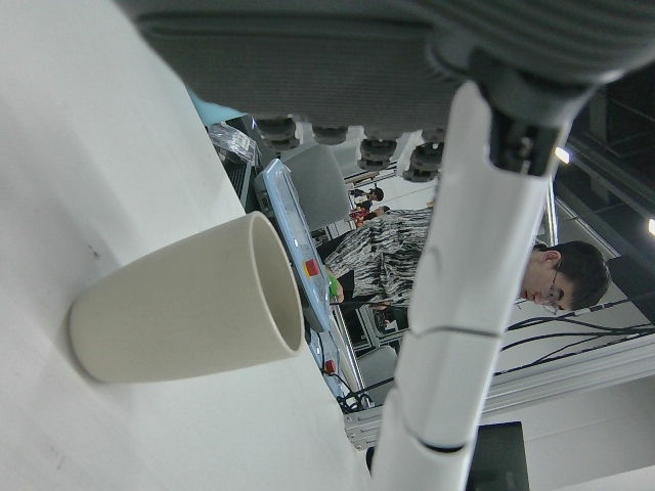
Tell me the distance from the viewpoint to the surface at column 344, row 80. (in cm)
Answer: About 8.2 centimetres.
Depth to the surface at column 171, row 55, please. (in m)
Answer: I'd estimate 0.080 metres.
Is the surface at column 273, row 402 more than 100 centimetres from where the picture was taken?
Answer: No
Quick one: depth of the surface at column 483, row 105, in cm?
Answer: It's about 7.2 centimetres away.
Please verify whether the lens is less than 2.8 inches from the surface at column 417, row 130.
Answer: No
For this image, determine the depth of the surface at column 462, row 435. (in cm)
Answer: Somewhere near 9.7 centimetres.
